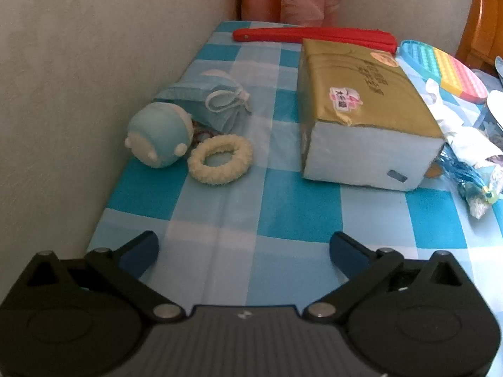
the cream hair scrunchie est. width:
47 millimeters
lens-to-cream hair scrunchie distance:
195 millimeters
nearer the camera, the cardboard box or the pale blue squishy toy:
the cardboard box
true distance the cream hair scrunchie at (238, 145) to the red pencil case at (379, 40):
359 millimeters
the red pencil case distance from lens:
368 millimeters
